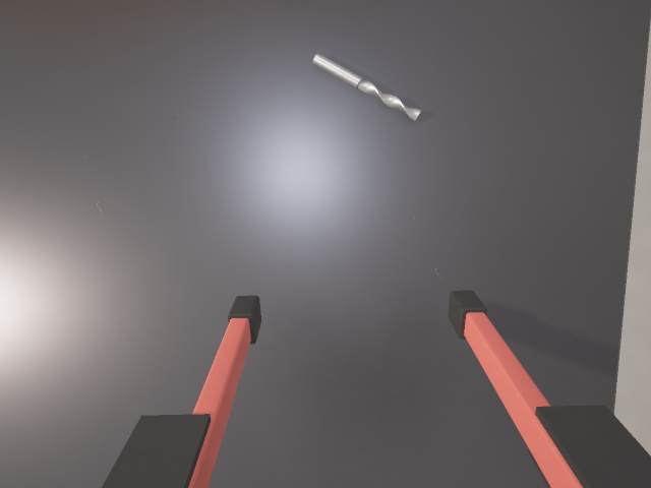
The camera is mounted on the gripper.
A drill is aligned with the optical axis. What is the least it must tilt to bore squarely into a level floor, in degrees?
10 degrees

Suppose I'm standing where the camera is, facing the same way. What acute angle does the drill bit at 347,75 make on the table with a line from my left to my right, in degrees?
33 degrees

